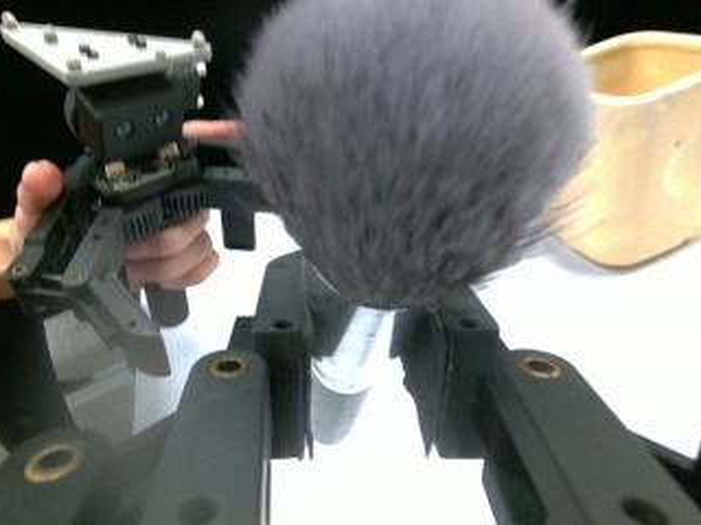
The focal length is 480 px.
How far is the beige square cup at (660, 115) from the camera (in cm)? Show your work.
Real size ≈ 13.2 cm
Opposite edges: (636, 263), (674, 32)
Size in pixels = √((674 - 636)² + (263 - 32)²) = 234 px
Distance = focal length · real size / size in pixels = 480 · 13.2 / 234 = 27.1 cm
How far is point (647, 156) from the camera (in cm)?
23.8
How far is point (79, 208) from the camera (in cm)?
21.4
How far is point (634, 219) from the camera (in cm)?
26.1
